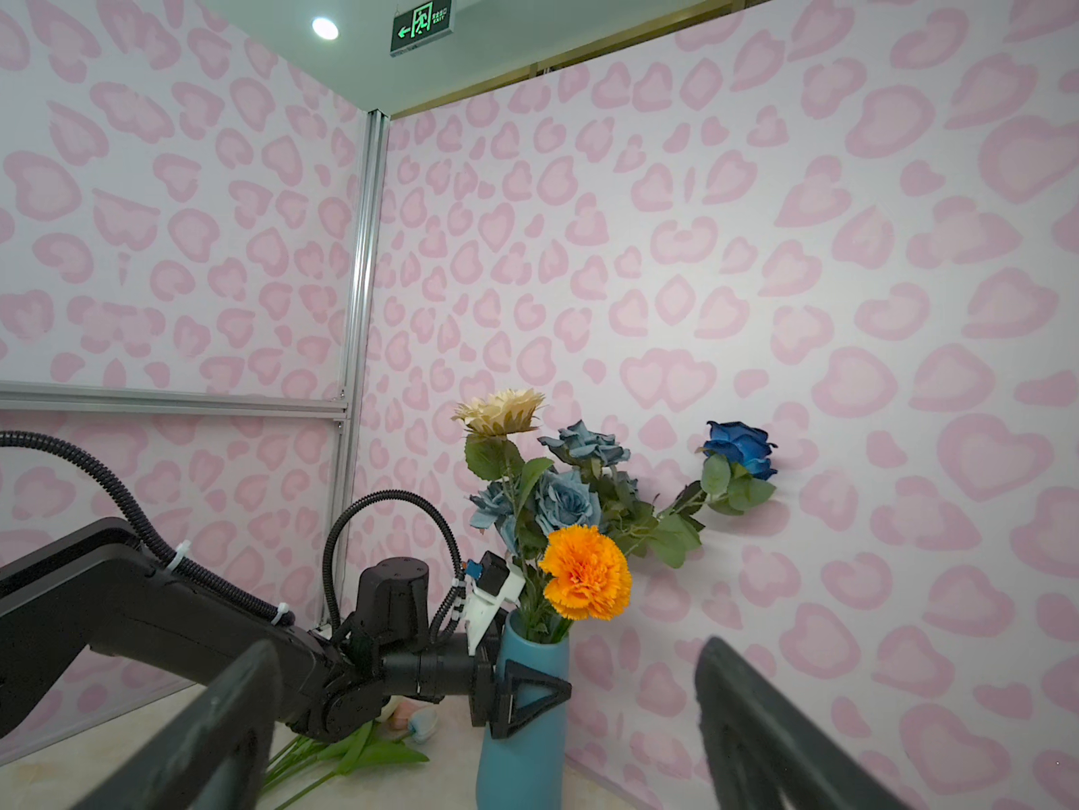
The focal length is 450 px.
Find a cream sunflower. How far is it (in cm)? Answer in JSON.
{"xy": [500, 414], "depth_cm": 45.8}
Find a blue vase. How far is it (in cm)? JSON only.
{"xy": [518, 777], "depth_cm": 48.8}
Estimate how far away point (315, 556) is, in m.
0.92
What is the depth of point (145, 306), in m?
0.65
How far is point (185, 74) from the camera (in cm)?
65.9
